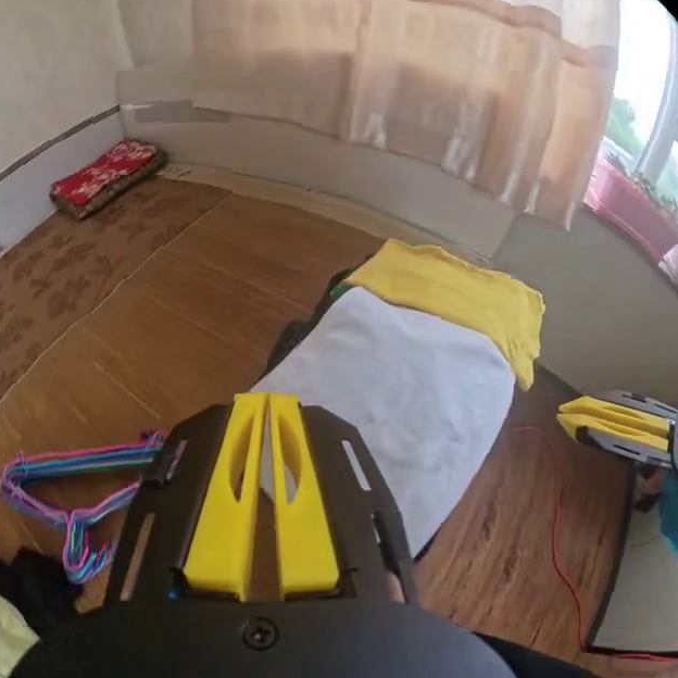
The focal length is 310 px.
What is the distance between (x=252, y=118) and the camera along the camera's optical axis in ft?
3.60

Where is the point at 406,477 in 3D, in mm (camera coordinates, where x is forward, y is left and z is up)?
(321, -81, -151)

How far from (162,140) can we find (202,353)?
54.90 inches

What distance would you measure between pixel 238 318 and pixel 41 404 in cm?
61.3

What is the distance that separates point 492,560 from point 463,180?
4.603ft

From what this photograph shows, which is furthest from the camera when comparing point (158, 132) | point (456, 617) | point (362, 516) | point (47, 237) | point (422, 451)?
point (158, 132)

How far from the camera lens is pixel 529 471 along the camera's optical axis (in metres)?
1.23

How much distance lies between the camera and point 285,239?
3.394ft

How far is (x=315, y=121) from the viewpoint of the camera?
102.1 cm

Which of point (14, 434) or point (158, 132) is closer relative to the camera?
point (14, 434)

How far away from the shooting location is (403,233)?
113.7 centimetres

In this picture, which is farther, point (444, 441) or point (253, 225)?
point (253, 225)

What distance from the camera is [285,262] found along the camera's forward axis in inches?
37.95

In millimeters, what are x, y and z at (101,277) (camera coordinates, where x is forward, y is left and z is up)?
(856, 804, 250)

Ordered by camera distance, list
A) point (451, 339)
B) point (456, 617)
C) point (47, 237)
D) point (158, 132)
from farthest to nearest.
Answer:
point (158, 132) > point (47, 237) > point (456, 617) > point (451, 339)

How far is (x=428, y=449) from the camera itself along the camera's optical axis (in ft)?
1.11

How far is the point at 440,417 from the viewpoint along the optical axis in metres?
0.35

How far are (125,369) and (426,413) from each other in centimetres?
72.2

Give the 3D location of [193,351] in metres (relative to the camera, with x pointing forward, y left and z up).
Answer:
(0.727, 0.368, -0.024)

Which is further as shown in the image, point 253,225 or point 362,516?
point 253,225

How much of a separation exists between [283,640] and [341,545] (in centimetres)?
2.8

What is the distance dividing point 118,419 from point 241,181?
114.2 cm

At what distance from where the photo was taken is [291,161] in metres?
1.18
